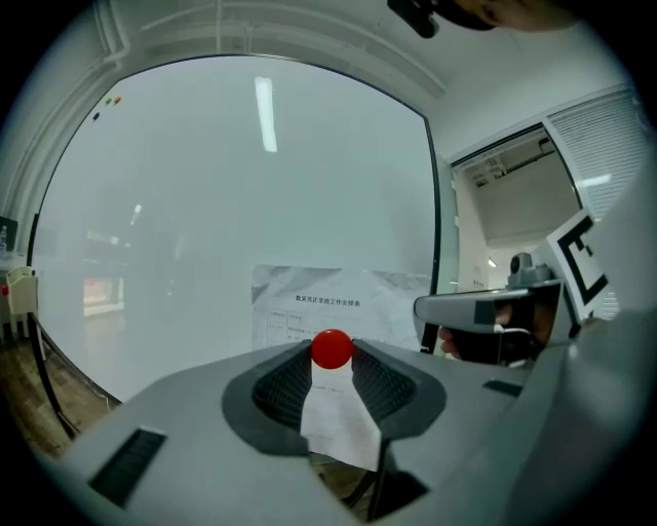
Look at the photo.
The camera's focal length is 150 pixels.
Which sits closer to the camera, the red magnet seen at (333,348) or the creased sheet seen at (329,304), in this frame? the red magnet
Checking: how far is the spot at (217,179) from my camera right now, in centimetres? Maybe 17.4 centimetres.
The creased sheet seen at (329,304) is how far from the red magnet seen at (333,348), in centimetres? It comes to 11.5 centimetres.
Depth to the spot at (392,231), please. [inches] Its depth is about 10.1 inches.
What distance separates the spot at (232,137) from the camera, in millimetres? Approximately 180 millimetres.
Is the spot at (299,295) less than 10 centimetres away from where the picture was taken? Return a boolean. false
